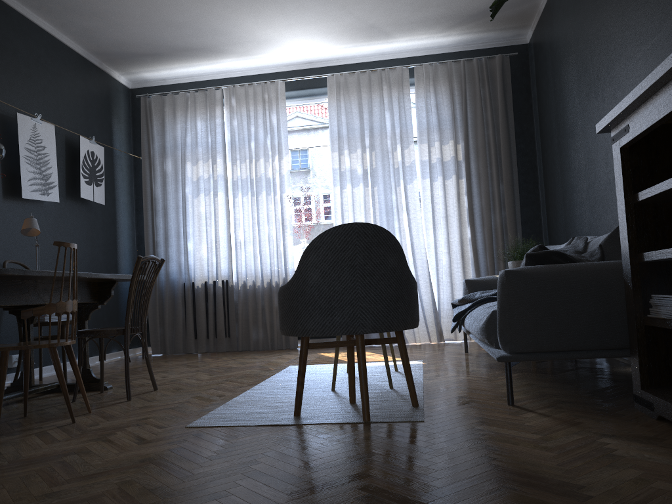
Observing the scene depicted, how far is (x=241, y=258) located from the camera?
19.7 feet

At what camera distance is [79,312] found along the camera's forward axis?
377cm

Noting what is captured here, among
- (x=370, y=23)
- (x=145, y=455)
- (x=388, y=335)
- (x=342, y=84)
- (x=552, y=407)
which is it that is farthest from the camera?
(x=342, y=84)

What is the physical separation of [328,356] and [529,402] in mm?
2582

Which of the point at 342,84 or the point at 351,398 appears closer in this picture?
the point at 351,398

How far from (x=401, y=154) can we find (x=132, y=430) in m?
4.07

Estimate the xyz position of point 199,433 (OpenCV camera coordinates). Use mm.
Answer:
(-548, 690, 2331)

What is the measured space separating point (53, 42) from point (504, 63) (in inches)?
165

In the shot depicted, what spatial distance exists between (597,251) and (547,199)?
287 cm

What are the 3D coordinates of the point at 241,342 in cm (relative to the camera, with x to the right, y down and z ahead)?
(-97, 83, 594)

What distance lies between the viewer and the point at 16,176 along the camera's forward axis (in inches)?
179

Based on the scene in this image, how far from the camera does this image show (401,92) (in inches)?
229

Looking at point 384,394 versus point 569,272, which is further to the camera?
point 384,394

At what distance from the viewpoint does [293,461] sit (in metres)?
1.86

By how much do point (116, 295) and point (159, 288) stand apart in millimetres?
452

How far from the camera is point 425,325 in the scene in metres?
5.65

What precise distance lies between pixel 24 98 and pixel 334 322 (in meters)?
3.76

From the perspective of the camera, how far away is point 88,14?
4.91 meters

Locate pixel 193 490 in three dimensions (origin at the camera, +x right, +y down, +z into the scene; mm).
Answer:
(-398, 640, 1625)

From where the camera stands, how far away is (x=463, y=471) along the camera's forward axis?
5.43 ft

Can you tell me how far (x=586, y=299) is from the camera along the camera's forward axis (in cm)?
241

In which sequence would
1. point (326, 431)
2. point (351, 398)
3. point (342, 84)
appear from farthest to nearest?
point (342, 84) → point (351, 398) → point (326, 431)
